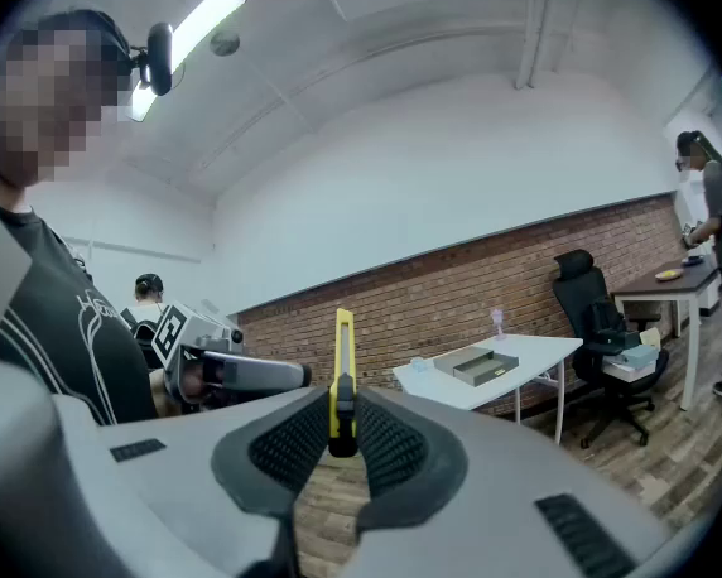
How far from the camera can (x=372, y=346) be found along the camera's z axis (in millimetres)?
1493

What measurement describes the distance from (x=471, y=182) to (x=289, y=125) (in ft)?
5.89

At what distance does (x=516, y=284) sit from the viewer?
3.896 feet

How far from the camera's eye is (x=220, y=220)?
2003 millimetres

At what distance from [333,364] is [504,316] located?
1.40 meters

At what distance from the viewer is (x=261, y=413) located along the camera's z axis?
0.06m

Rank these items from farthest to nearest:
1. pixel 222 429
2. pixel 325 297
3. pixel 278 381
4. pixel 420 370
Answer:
1. pixel 325 297
2. pixel 420 370
3. pixel 278 381
4. pixel 222 429

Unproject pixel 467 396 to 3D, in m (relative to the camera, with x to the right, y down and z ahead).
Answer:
(0.368, 0.366, 0.559)

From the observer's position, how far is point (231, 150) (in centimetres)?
152.5

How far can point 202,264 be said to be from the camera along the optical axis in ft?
5.91

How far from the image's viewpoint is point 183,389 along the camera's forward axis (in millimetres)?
133

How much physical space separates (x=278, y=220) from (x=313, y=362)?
1400 millimetres

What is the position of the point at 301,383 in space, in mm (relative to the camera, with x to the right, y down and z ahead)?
(-54, 87, 159)

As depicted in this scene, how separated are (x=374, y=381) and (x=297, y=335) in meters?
0.82

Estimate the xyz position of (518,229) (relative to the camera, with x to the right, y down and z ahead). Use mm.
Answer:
(1196, -451, 1197)

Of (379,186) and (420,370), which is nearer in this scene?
(420,370)

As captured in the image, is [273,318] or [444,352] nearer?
[444,352]

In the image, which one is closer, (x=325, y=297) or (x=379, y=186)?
(x=379, y=186)

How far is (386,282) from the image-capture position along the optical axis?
58.75 inches

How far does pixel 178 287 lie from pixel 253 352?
1079mm

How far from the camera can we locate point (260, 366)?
15.6cm

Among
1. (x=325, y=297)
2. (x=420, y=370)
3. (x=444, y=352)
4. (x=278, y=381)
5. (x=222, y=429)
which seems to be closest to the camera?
(x=222, y=429)

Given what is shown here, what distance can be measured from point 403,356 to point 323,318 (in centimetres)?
74.1
